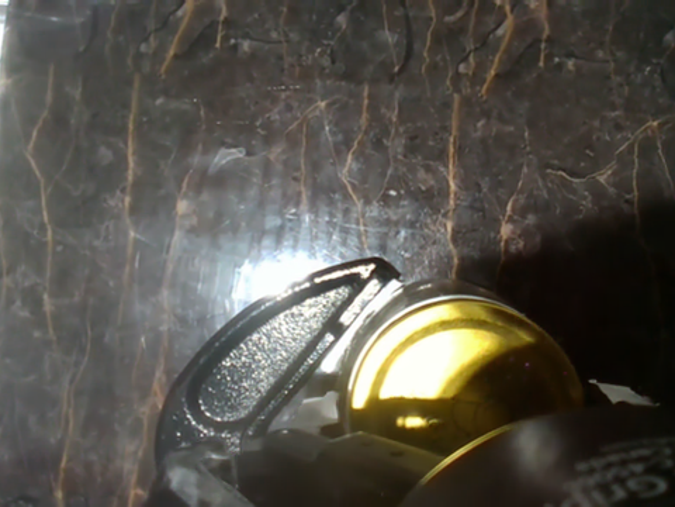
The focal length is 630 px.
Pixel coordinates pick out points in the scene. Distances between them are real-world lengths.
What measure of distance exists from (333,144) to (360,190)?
24mm

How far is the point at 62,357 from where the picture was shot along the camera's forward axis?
0.290 meters

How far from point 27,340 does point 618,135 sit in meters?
0.280

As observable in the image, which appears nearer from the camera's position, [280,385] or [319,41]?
[280,385]

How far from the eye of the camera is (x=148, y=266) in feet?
0.952

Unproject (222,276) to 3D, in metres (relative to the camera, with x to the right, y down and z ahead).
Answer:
(-0.052, 0.010, 0.288)

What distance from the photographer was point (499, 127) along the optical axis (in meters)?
0.284

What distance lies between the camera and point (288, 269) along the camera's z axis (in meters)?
0.286

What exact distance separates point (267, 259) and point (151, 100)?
0.091m

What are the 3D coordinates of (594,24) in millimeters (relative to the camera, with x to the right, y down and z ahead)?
(115, -102, 285)

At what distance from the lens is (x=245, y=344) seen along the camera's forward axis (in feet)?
0.893

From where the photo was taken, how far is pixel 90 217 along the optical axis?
29.3 cm

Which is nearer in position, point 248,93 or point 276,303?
point 276,303

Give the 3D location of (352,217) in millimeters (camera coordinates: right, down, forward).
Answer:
(7, -16, 286)

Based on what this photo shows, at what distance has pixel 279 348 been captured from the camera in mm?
271

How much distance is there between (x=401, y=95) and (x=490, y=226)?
7.1 centimetres

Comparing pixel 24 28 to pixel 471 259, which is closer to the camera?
pixel 471 259

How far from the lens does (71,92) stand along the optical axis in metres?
0.298

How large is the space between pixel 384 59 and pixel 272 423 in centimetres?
16.8

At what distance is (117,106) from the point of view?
0.296 m

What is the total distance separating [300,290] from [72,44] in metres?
0.158
